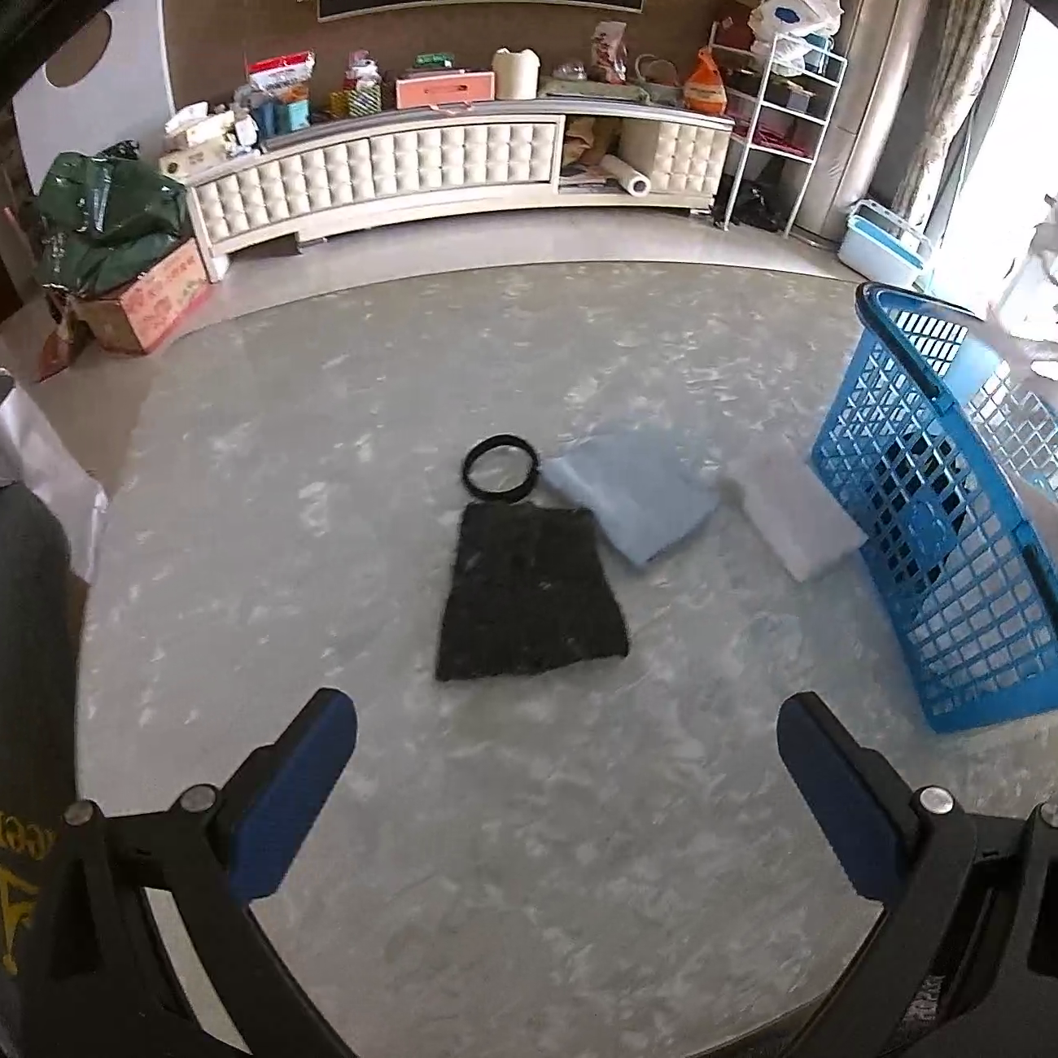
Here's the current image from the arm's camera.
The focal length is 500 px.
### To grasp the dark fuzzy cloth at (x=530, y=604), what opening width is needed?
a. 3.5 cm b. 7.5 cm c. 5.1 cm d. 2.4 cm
b

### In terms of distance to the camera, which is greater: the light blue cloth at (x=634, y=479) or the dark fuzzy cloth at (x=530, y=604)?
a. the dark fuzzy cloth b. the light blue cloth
b

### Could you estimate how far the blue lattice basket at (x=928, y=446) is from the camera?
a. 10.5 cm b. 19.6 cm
b

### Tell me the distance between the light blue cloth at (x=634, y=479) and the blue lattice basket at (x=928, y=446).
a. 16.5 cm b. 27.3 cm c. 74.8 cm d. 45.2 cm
a

